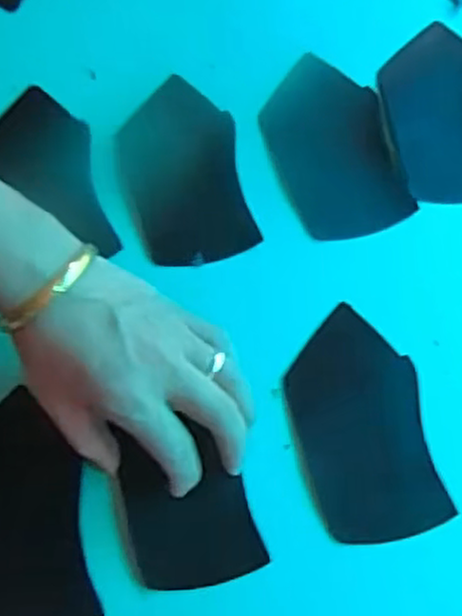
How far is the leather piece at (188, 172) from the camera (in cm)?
47.7
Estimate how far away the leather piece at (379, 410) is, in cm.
42.3
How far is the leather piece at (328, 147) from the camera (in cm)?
48.1
